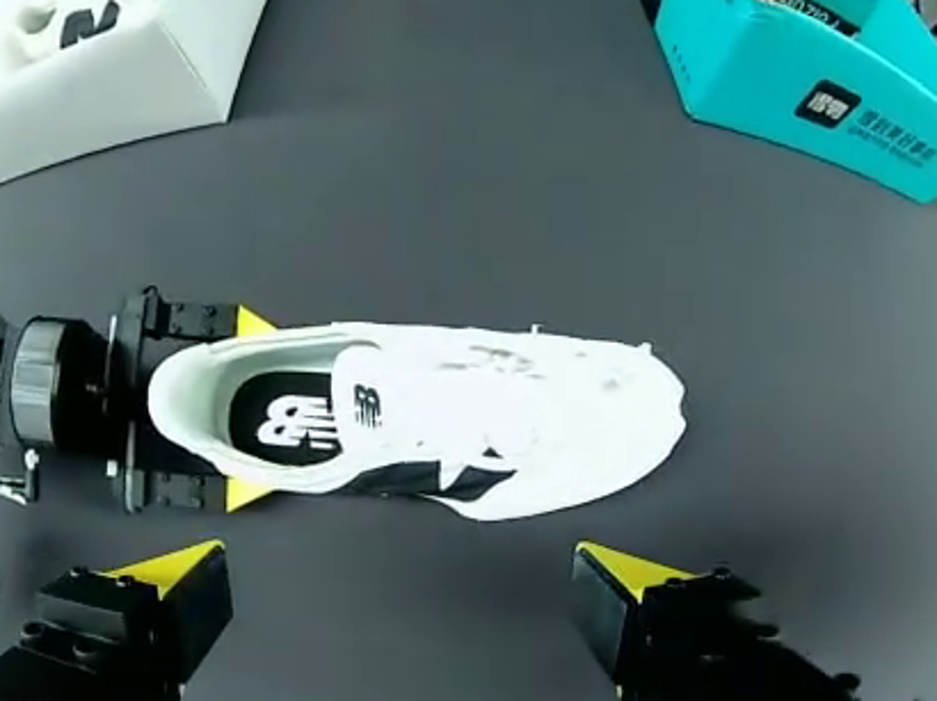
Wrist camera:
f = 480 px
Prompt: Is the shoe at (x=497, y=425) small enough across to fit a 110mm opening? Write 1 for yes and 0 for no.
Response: 1

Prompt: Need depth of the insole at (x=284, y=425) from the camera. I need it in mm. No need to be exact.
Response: 270mm

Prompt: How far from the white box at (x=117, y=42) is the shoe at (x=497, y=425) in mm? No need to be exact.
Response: 365mm

